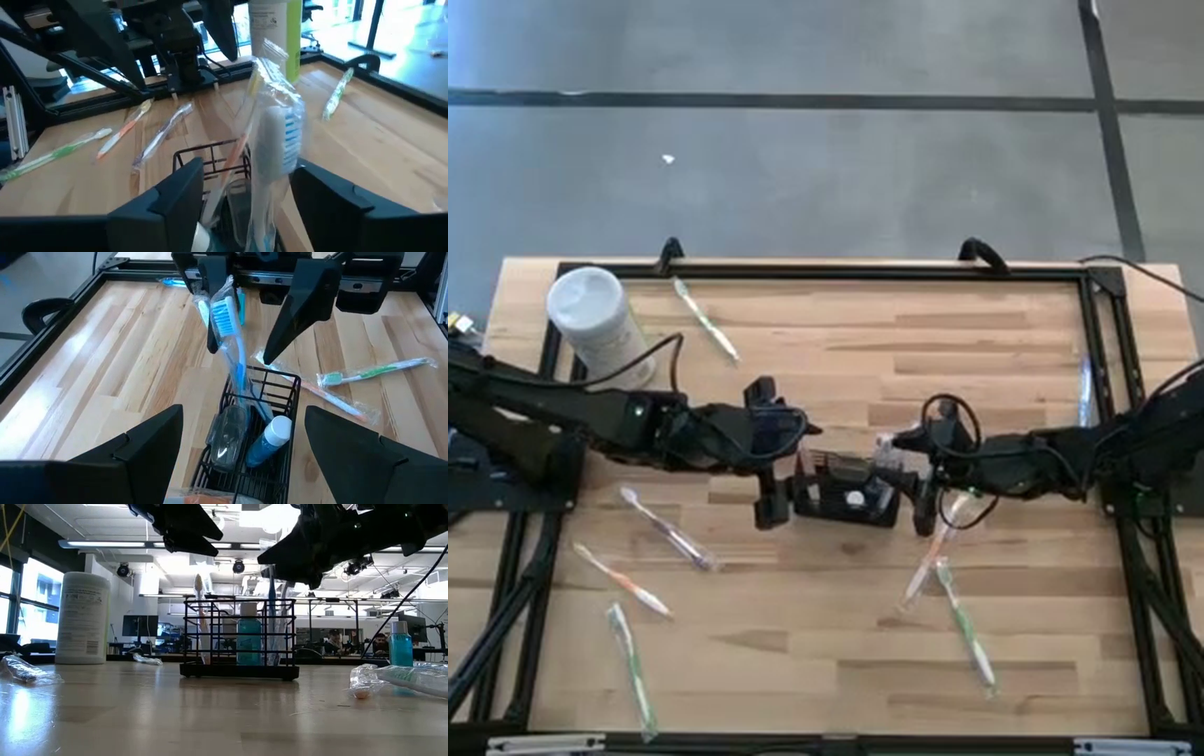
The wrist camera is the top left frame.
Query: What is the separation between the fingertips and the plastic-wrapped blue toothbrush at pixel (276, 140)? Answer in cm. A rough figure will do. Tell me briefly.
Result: It's 2 cm.
